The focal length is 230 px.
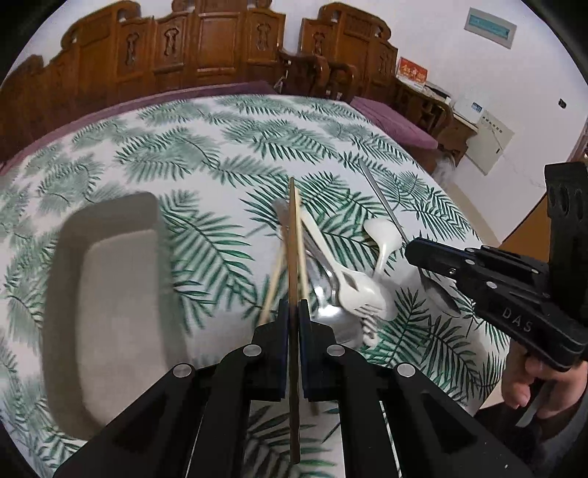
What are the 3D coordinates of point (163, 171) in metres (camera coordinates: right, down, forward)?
(-0.189, -0.114, 0.274)

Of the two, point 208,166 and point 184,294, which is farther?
point 208,166

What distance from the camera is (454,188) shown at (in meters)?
1.43

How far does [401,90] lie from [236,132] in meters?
1.37

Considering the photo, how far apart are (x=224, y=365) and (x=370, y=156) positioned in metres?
0.44

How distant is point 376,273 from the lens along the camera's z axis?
231mm

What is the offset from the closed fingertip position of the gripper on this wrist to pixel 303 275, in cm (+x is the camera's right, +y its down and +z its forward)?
(0.9, -1.0, 8.3)

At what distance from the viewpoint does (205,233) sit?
0.746 ft

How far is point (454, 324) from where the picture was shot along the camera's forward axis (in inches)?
8.43

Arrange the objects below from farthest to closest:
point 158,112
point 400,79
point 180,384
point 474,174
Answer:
1. point 474,174
2. point 400,79
3. point 158,112
4. point 180,384

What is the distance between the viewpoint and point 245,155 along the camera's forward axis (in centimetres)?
32.3

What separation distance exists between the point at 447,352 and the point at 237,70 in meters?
1.33

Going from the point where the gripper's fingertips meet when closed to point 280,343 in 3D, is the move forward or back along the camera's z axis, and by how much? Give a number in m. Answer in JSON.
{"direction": "back", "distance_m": 0.044}

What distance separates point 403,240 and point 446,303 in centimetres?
15.8

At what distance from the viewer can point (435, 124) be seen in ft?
3.13

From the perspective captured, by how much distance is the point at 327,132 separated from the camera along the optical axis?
1.402ft

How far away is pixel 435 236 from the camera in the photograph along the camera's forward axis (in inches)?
11.76

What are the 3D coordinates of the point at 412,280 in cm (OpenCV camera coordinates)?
(14.2, 3.6, 24.1)

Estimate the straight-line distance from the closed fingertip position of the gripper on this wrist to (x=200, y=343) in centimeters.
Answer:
9.3

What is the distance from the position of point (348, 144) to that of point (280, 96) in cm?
29.9

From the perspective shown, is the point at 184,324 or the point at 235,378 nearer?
the point at 235,378

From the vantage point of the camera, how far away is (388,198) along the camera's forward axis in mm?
326

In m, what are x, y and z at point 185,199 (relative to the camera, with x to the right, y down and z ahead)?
(-0.132, -0.062, 0.250)

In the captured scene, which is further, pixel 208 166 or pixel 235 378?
pixel 208 166

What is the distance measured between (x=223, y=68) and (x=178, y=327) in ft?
4.03

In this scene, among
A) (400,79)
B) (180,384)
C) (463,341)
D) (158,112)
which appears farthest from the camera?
(400,79)

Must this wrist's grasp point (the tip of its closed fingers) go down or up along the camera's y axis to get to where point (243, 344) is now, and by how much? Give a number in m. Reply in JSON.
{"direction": "down", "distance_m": 0.042}
